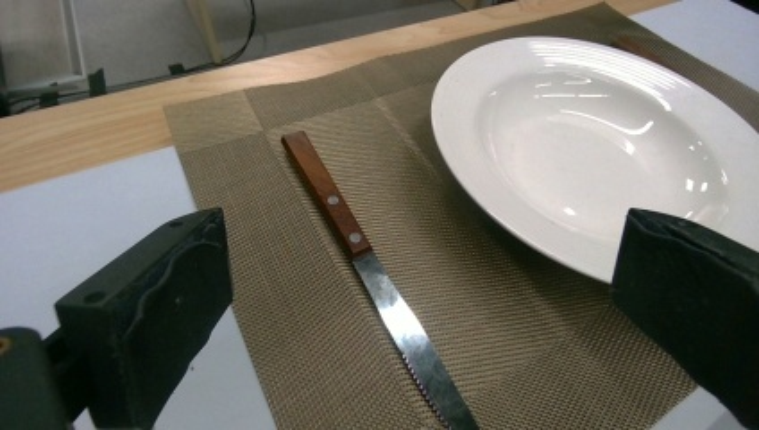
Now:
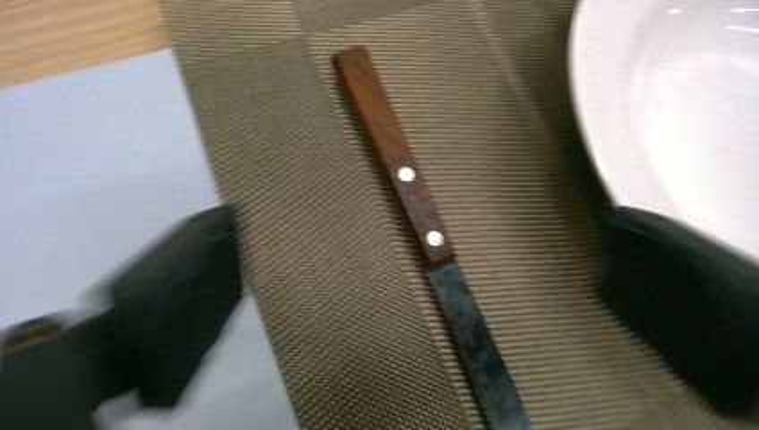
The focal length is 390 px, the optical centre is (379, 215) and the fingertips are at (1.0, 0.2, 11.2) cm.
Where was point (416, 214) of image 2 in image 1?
[341, 224]
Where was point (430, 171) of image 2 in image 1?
[354, 202]
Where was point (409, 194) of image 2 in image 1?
[336, 212]
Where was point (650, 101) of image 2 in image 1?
[504, 144]
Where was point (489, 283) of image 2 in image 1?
[403, 269]
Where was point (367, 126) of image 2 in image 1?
[306, 175]
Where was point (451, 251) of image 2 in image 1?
[368, 245]
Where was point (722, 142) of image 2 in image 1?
[560, 165]
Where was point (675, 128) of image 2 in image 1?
[526, 159]
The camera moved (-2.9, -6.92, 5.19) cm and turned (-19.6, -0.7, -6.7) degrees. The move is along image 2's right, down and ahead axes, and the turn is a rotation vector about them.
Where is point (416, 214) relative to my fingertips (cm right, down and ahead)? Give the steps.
In image 1: (341, 224)
Lens distortion: small
With the camera's turn undone = (341, 224) rotated by (19.6, 0.7, 6.7) degrees = (351, 82)
Shift in y = 82 - 214 = -132 px
Pixels from centre = 82 - 215 = -133 px
Depth = (focal length * move down - pixels from centre * move ahead) / shift = (390 * (-6.92) - (-133) * 5.19) / (-132) = (-2698.8 - (-690.27)) / (-132) = -2008.53 / (-132) = 15.2 cm
Right of the camera = (x - centre x) * depth / focal length = (416 - 379) * 15.2 / 390 = 1.4 cm
Down from the camera = (y - centre y) * depth / focal length = (214 - 215) * 15.2 / 390 = 0.0 cm
Offset = (right, down, depth) - fingertips = (1.4, 0.0, 15.2) - (1.0, 0.2, 11.2) = (0.4, -0.2, 4.0) cm
Is that point where the fingertips would close? no
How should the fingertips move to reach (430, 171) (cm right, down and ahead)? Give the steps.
In image 1: (354, 202)
Lens distortion: small
With the camera's turn undone = (354, 202) rotated by (19.6, 0.7, 6.7) degrees = (367, 59)
Shift in y = 59 - 171 = -112 px
Pixels from centre = 59 - 215 = -156 px
Depth = (focal length * move down - pixels from centre * move ahead) / shift = (390 * (-6.92) - (-156) * 5.19) / (-112) = (-2698.8 - (-809.64)) / (-112) = -1889.16 / (-112) = 16.9 cm
Right of the camera = (x - centre x) * depth / focal length = (430 - 379) * 16.9 / 390 = 2.2 cm
Down from the camera = (y - centre y) * depth / focal length = (171 - 215) * 16.9 / 390 = -1.9 cm
Offset = (right, down, depth) - fingertips = (2.2, -1.9, 16.9) - (1.0, 0.2, 11.2) = (1.2, -2.1, 5.7) cm
Is that point where the fingertips would close? no
